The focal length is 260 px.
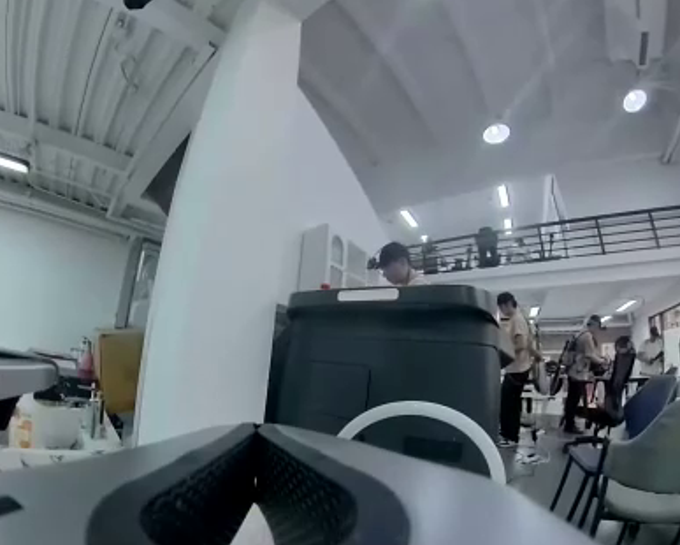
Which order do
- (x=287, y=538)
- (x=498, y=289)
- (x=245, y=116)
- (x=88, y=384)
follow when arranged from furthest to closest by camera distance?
(x=498, y=289) → (x=88, y=384) → (x=245, y=116) → (x=287, y=538)

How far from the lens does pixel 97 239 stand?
9.207ft

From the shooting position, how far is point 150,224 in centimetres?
305.0

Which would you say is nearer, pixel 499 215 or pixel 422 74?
pixel 422 74

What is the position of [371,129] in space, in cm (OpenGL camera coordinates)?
(64.6, 251.3, -462.0)

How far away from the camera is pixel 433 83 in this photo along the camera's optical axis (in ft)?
12.398

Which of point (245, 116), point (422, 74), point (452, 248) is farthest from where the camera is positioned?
point (452, 248)

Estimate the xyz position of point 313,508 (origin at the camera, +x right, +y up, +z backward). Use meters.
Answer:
(-0.003, -0.074, -0.066)

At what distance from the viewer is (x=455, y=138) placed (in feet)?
15.520

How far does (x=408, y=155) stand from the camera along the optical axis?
5196mm

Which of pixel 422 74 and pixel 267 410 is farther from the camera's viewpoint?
pixel 422 74

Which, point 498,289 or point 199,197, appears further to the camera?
point 498,289

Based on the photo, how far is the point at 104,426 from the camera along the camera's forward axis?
58.1 cm

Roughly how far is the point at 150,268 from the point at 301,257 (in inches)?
51.83

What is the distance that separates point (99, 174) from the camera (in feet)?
7.329

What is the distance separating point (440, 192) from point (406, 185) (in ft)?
2.146

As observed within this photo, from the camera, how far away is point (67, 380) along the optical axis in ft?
2.758

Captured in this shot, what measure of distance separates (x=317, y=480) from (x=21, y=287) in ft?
14.399

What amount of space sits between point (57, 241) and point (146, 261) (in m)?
2.247

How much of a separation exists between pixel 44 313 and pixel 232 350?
3852 millimetres

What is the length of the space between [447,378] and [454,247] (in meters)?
5.449

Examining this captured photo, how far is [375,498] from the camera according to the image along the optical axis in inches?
2.22

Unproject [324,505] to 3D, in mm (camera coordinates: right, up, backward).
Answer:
(0, -68, -63)
